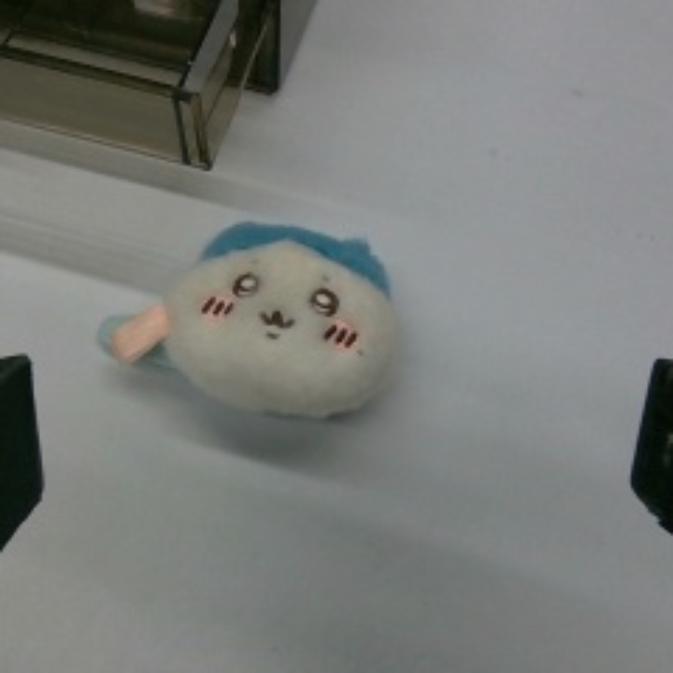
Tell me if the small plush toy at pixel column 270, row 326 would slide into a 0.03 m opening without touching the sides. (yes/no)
No.
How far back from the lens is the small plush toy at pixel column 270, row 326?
It's 6.0 in away.
